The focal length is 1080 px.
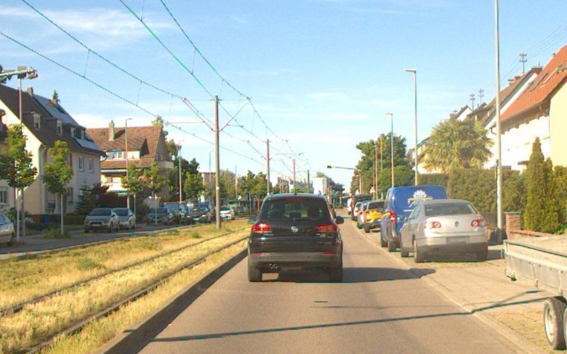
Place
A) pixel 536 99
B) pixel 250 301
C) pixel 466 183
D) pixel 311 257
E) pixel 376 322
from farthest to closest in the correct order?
1. pixel 536 99
2. pixel 466 183
3. pixel 311 257
4. pixel 250 301
5. pixel 376 322

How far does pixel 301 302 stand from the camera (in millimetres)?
16539

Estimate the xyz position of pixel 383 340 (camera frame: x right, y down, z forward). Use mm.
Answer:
(1122, 1747, 11980)

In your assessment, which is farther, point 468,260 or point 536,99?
point 536,99

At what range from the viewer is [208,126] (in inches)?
2349

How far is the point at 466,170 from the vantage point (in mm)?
48356

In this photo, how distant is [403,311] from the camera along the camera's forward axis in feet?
49.7

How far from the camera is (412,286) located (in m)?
19.3

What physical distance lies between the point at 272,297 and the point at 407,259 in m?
10.4

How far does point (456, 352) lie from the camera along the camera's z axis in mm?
11029

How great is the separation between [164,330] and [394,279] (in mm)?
8747

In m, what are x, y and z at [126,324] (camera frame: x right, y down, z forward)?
(-1.90, 1.71, 13.09)

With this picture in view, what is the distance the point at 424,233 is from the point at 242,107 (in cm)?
3468

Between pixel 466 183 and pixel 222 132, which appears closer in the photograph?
pixel 466 183

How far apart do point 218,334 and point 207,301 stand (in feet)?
13.4

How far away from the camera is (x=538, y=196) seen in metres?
31.9

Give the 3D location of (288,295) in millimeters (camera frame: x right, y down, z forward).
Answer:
(84, 1878, 17810)

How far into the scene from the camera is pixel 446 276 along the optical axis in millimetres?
21075

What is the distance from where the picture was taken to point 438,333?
12.5 metres

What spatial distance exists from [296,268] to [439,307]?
513cm

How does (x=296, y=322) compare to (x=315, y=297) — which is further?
(x=315, y=297)

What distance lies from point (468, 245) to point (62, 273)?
371 inches

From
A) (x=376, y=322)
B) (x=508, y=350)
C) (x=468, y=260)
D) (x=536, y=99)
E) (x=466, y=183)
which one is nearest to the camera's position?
(x=508, y=350)
